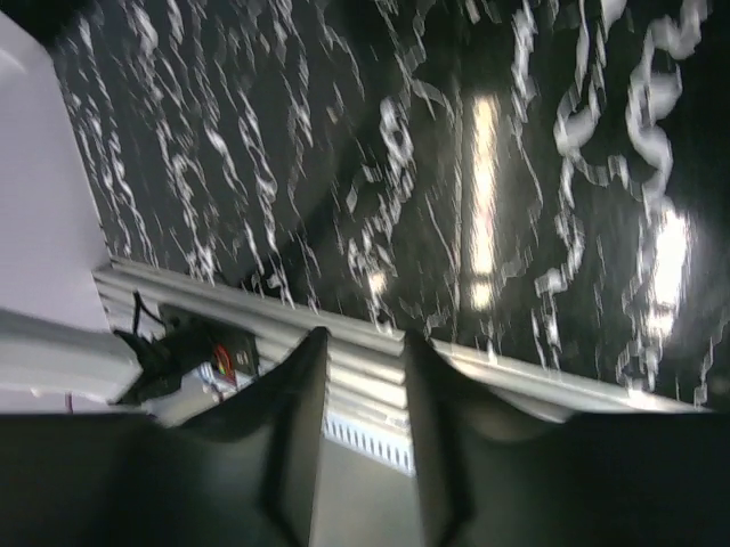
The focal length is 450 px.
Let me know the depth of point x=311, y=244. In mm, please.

442

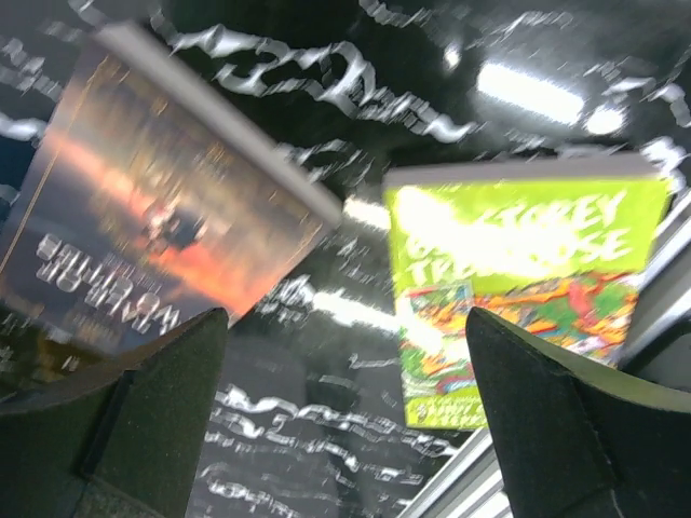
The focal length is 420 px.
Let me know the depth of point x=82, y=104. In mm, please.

206

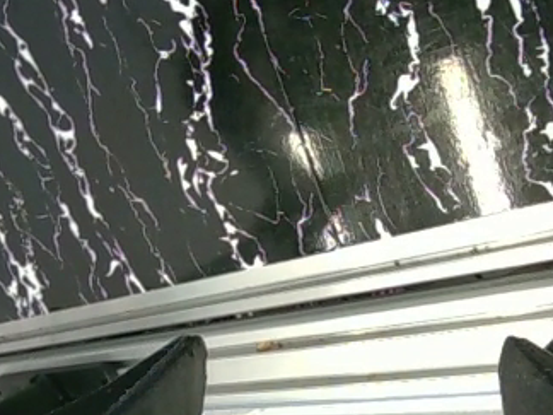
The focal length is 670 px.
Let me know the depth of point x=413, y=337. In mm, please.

395

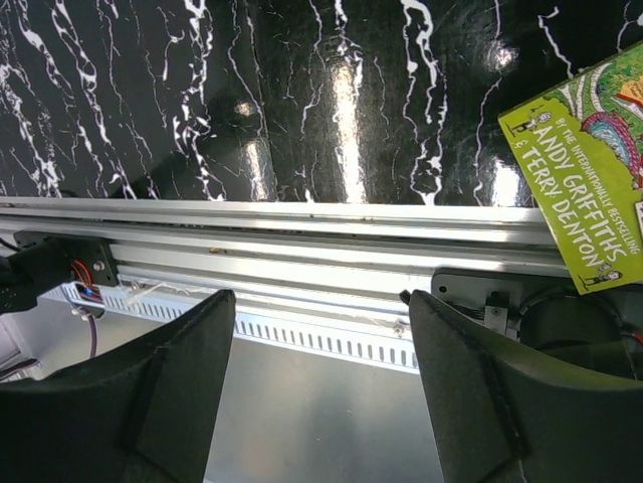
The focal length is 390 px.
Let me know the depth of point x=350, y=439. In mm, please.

466

